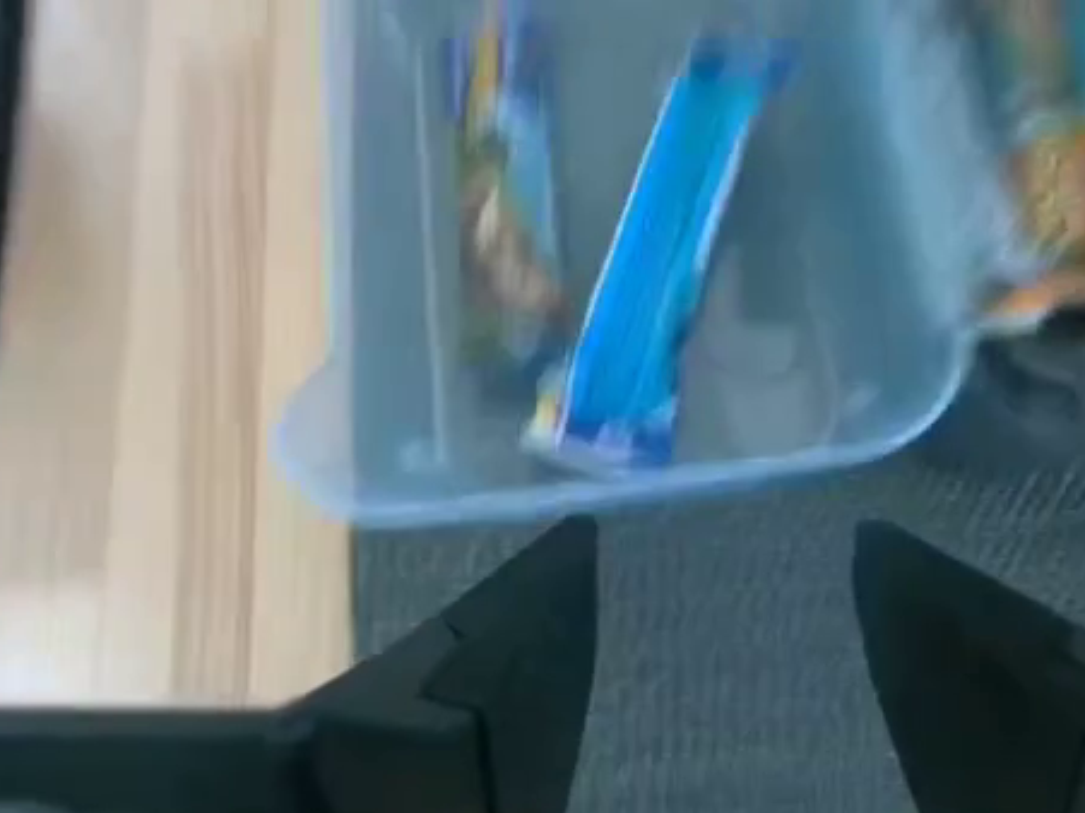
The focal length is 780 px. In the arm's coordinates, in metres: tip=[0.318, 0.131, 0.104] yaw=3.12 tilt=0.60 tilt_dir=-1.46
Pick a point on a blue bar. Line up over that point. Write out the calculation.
Blue bar: at (657, 253)
Where the gripper would land: (729, 592)
Error right in the image ≈ -0.018 m
Error up in the image ≈ 0.089 m
Image right, in the arm's axes = (cos(yaw), sin(yaw)) = (cos(3.12), sin(3.12)) = (-1.000, 0.022)
Image up, in the arm's axes = (-sin(yaw), cos(yaw)) = (-0.022, -1.000)
Move = error right × image right + error up × image up = -0.018 × (-1.000, 0.022) + 0.089 × (-0.022, -1.000) = (0.016, -0.089) m
Target = tip + move = (0.318, 0.131) + (0.016, -0.089) = (0.334, 0.042) m
Distance to move = √(0.016² + (-0.089)²) = 0.090 m
Lined up already (within 0.02 m)? 0.090 ≥ 0.02, so no
